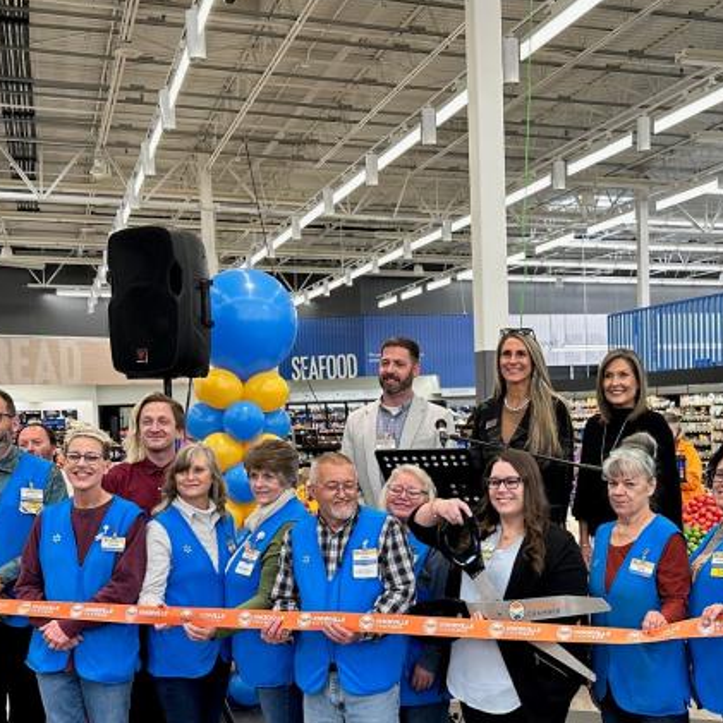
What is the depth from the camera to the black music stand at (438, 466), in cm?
359.8
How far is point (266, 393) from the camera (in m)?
5.277
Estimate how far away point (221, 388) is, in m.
5.152
